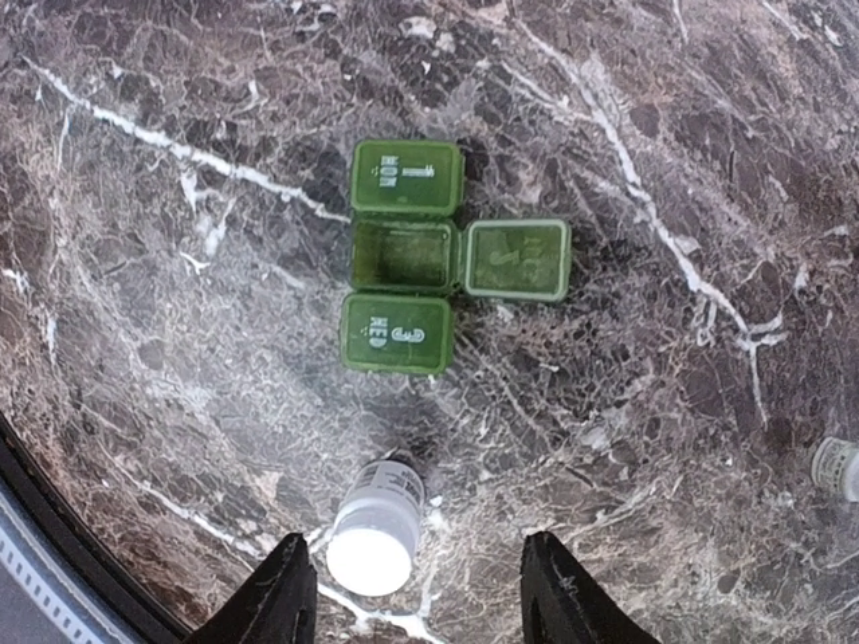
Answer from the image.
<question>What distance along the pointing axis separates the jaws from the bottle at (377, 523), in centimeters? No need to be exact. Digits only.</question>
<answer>4</answer>
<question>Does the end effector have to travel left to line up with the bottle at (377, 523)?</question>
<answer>yes</answer>
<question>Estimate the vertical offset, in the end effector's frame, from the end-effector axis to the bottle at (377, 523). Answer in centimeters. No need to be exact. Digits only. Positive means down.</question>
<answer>3</answer>
